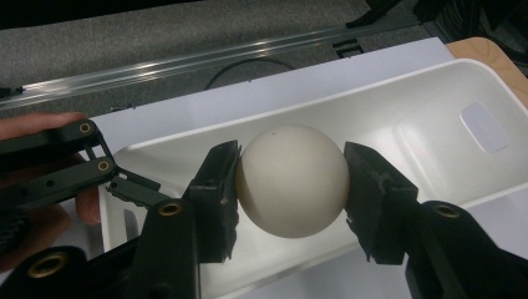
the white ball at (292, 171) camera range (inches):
3.3
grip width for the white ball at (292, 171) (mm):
37
